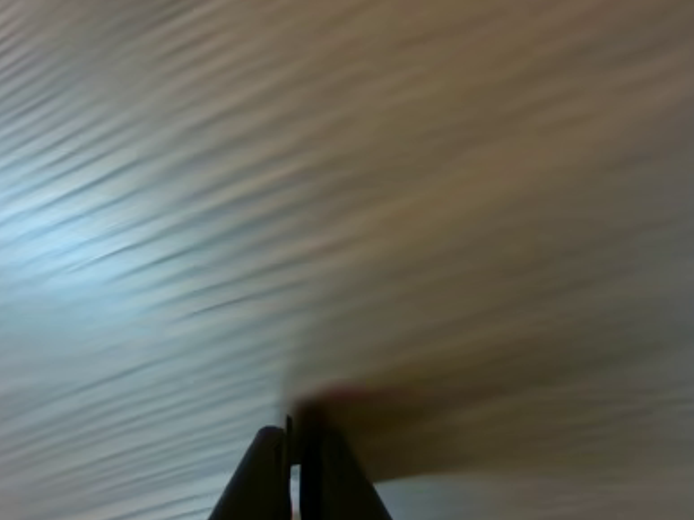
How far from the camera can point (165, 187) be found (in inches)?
3.62

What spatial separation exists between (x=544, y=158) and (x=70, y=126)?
7.4 cm

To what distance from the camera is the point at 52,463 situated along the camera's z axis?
0.367 ft

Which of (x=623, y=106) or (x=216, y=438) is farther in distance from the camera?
(x=216, y=438)

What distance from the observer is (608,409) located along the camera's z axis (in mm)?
88

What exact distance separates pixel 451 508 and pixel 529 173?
2.17 inches

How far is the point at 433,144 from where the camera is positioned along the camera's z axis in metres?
0.083

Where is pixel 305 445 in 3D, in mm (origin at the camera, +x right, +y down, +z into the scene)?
(-7, 31, 99)

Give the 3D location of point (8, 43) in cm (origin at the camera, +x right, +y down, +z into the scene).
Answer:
(-5.6, -3.6, 9.1)

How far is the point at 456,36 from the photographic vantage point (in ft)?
0.257

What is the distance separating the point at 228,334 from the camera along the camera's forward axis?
9.7cm

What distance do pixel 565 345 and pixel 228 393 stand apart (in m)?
0.054

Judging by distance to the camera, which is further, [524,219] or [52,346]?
[52,346]

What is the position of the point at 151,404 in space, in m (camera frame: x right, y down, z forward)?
(-0.035, 0.026, 0.103)

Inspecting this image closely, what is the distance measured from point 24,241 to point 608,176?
95 millimetres

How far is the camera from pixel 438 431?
9.4 centimetres

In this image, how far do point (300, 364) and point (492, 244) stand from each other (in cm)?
3.6

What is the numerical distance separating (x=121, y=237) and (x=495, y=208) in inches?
2.38

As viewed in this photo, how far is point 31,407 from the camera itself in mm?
109

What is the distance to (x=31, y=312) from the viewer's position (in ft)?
0.340
